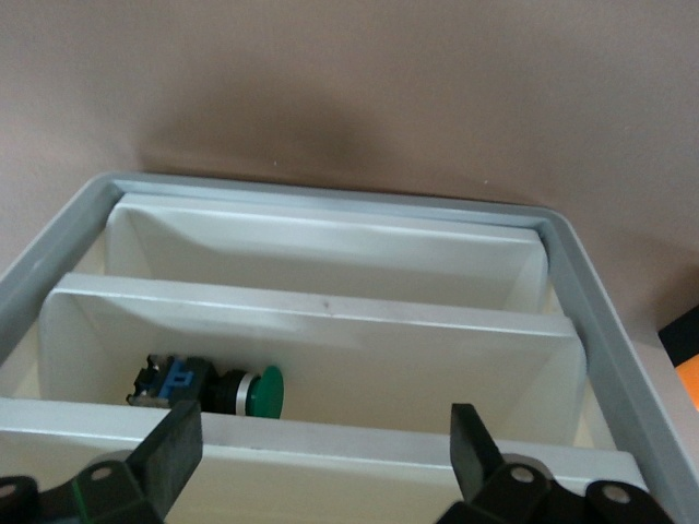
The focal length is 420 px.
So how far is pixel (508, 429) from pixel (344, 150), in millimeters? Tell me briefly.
Roughly 186 mm.
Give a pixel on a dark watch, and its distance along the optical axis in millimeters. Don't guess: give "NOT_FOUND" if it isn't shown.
NOT_FOUND
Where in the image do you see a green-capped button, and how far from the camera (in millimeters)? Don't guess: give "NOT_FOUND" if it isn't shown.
(213, 389), 232 mm
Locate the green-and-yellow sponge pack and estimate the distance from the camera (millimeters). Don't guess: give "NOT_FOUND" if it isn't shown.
NOT_FOUND
